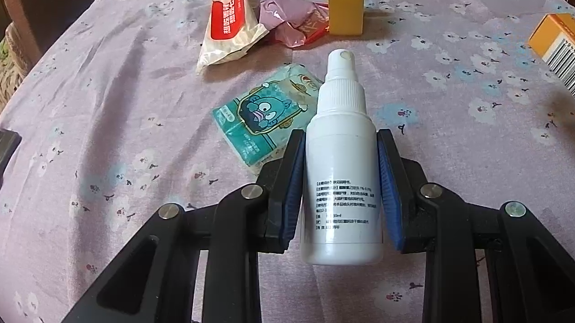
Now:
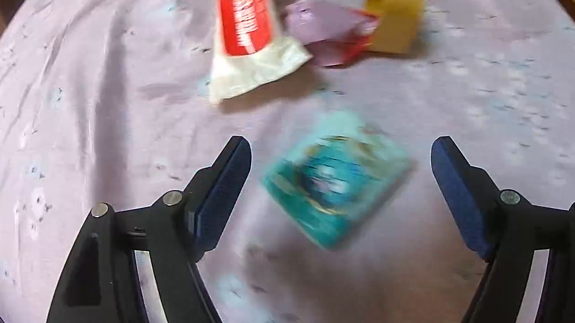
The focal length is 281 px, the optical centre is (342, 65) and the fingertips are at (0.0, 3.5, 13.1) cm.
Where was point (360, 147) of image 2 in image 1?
[294, 86]
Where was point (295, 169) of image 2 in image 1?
[238, 103]
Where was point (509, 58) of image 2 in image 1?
[481, 34]
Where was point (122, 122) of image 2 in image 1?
[132, 93]
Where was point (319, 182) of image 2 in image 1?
[255, 113]
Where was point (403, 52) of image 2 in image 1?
[361, 33]
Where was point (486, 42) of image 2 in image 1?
[457, 24]
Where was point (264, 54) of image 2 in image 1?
[239, 37]
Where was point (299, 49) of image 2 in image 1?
[263, 30]
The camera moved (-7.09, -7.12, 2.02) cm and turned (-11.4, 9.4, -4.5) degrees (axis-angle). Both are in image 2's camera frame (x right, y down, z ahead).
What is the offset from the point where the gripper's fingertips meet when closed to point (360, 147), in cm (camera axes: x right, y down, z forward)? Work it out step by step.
In image 1: (294, 86)
Lens distortion: small
Corrected for the turn = (294, 86) rotated by (11.4, -9.4, 4.5) degrees = (245, 24)
Disparity in y = 24 - 147 = -123 px
Pixels from centre = 24 - 65 = -41 px
Depth = (focal length * move down - pixels from centre * move ahead) / disparity = (281 * (-7.12) - (-41) * 2.02) / (-123) = (-2000.72 - (-82.82)) / (-123) = -1917.9 / (-123) = 15.6 cm
Right of the camera: about 1.1 cm
Down from the camera: about 4.7 cm
Offset = (right, down, depth) - fingertips = (1.1, 4.7, 15.6) - (0.0, 3.5, 13.1) = (1.1, 1.2, 2.5) cm
If I closed now, would that point be between the fingertips? no
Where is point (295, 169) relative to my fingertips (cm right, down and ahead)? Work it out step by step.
In image 1: (238, 103)
Lens distortion: small
Corrected for the turn = (238, 103) rotated by (11.4, -9.4, 4.5) degrees = (182, 37)
Disparity in y = 37 - 169 = -132 px
Pixels from centre = 37 - 65 = -28 px
Depth = (focal length * move down - pixels from centre * move ahead) / disparity = (281 * (-7.12) - (-28) * 2.02) / (-132) = (-2000.72 - (-56.56)) / (-132) = -1944.16 / (-132) = 14.7 cm
Right of the camera: about -2.6 cm
Down from the camera: about 5.8 cm
Offset = (right, down, depth) - fingertips = (-2.6, 5.8, 14.7) - (0.0, 3.5, 13.1) = (-2.6, 2.3, 1.6) cm
If I closed now, would that point be between the fingertips? no
